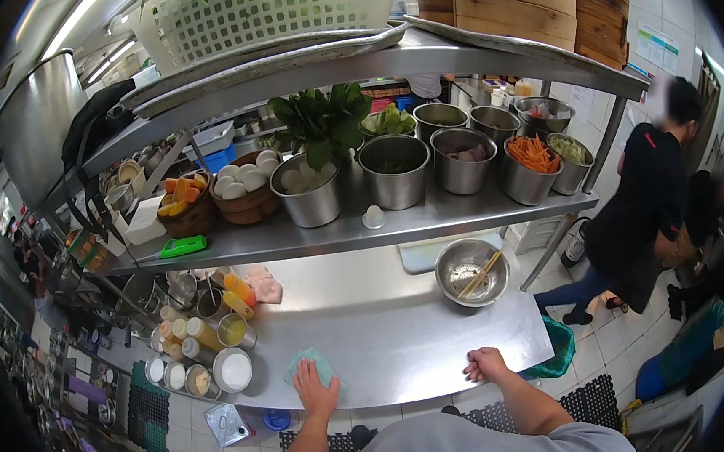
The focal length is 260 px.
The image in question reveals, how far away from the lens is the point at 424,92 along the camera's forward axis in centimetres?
210.3

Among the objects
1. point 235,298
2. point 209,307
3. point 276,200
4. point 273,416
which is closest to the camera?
point 276,200

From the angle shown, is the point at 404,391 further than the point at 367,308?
No

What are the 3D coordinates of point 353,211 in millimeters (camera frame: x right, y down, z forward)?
(-15, -26, 463)

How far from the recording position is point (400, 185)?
0.439 m

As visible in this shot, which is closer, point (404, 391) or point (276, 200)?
point (276, 200)

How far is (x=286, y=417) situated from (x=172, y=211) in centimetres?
122.1

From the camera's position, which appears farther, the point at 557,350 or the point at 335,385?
the point at 557,350

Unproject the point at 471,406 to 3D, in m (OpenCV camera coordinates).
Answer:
(0.615, 1.036, 1.113)

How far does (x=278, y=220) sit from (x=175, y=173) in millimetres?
3224

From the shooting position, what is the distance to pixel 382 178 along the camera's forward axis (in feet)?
1.402

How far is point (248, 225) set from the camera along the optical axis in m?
0.490

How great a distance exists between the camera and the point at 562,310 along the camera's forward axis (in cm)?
130.0

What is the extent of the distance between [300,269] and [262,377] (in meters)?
0.438

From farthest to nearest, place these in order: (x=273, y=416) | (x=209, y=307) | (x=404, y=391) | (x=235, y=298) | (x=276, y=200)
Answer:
1. (x=273, y=416)
2. (x=209, y=307)
3. (x=235, y=298)
4. (x=404, y=391)
5. (x=276, y=200)

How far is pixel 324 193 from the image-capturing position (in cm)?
42.1

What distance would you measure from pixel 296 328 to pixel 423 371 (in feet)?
1.413

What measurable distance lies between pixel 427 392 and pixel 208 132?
2.887 m

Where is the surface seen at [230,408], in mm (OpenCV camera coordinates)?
(-682, 949, 960)

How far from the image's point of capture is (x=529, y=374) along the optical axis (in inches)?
34.21

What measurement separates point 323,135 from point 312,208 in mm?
126

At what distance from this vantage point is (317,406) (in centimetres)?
55.7

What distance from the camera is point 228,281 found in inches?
30.04
